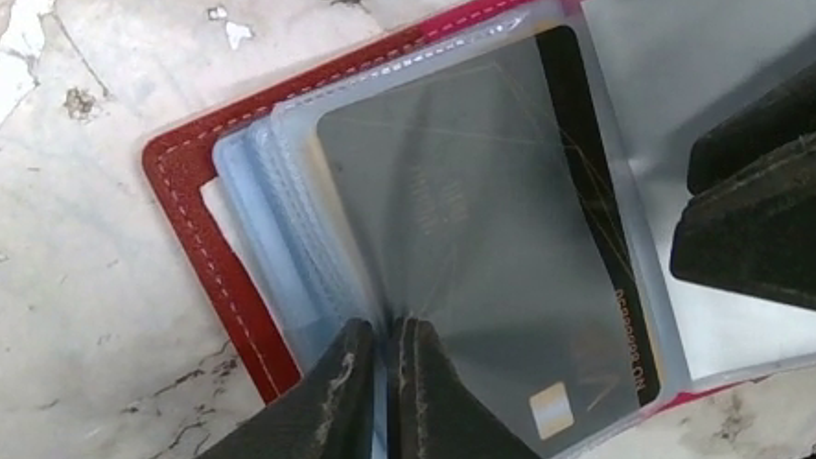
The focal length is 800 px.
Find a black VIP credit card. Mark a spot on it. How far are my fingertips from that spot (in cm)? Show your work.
Where the fingertips would meet: pixel (388, 337), depth: about 14.9 cm
Black VIP credit card: pixel (466, 153), depth: about 14.8 cm
Ahead = object depth - fingertip depth = 14.8 - 14.9 = -0.1 cm
Right of the fingertips: about 1.4 cm
Down from the fingertips: about -3.4 cm
Straight-line distance = sqrt(ahead^2 + right^2 + down^2) = sqrt((-0.1)^2 + 1.4^2 + (-3.4)^2) = 3.7 cm
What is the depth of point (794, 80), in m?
0.14
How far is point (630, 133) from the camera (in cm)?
16.0
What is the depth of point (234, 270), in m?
0.15
